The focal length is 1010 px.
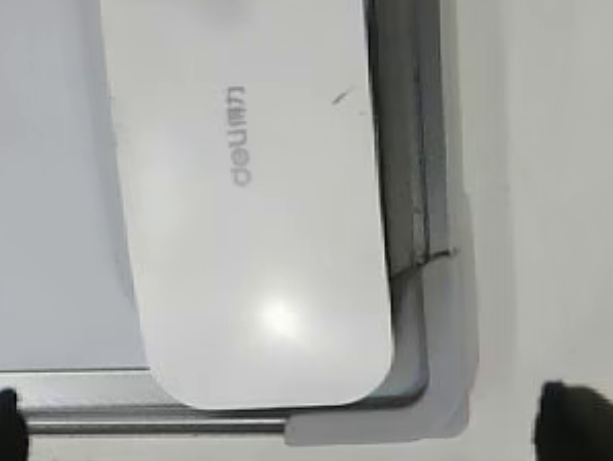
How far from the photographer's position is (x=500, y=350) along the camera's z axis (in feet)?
0.945

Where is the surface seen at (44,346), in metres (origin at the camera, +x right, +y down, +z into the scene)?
(-0.077, 0.034, 0.295)

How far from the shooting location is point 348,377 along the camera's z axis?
25.2 centimetres

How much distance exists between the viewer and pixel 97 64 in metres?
0.279

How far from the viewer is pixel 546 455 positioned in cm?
11.4

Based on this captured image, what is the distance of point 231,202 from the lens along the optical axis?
24.5 centimetres

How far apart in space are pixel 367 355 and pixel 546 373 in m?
0.065

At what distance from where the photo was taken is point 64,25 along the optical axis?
0.278m

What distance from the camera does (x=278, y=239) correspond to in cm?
24.5

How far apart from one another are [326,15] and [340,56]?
10mm

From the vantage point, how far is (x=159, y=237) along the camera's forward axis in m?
0.250

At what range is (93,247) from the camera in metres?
0.287

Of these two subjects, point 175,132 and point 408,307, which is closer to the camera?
point 175,132

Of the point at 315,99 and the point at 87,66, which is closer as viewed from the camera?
the point at 315,99

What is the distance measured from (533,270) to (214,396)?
96 mm

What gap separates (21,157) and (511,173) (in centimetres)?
13.8

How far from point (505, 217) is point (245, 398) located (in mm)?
88

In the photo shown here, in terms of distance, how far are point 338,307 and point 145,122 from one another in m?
0.066

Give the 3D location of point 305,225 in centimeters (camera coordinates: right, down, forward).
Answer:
(0.0, -0.1, 24.4)

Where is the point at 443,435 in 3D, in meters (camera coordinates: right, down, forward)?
(0.037, 0.056, 0.274)

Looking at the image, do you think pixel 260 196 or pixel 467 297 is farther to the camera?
pixel 467 297
